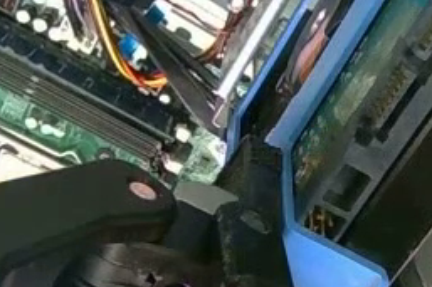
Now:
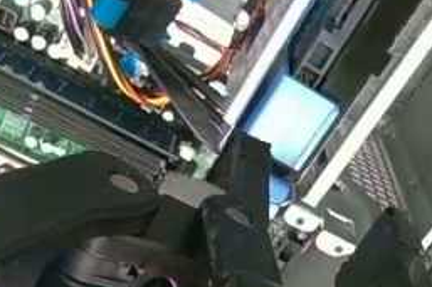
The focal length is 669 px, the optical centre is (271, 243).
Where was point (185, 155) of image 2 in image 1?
[181, 136]
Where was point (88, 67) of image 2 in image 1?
[87, 50]
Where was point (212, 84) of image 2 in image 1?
[207, 66]
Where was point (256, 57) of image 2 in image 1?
[248, 36]
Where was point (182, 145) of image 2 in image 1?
[178, 126]
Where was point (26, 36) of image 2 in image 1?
[27, 18]
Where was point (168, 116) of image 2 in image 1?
[165, 98]
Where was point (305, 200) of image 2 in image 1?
hidden
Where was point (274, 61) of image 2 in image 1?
[265, 38]
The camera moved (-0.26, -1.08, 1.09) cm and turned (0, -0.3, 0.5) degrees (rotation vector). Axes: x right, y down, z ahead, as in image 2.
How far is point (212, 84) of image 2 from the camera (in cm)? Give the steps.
Match in image 1: (207, 66)
Lens distortion: small
With the camera's turn undone = (207, 66) rotated by (0, 0.3, -0.5) degrees = (209, 67)
Shift in y = 67 - 84 = -17 px
Pixels from centre = 67 - 243 = -176 px
Depth = (focal length × move down - pixels from centre × move ahead) / shift = (669 × (-1.08) - (-176) × 1.09) / (-17) = (-722.52 - (-191.84)) / (-17) = -530.68 / (-17) = 31.2 cm
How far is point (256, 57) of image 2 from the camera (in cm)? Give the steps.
Match in image 1: (248, 36)
Lens distortion: small
With the camera's turn undone = (248, 36) rotated by (0, 0.3, -0.5) degrees = (250, 36)
Shift in y = 36 - 57 = -21 px
Pixels from centre = 36 - 243 = -207 px
Depth = (focal length × move down - pixels from centre × move ahead) / shift = (669 × (-1.08) - (-207) × 1.09) / (-21) = (-722.52 - (-225.63)) / (-21) = -496.89 / (-21) = 23.7 cm
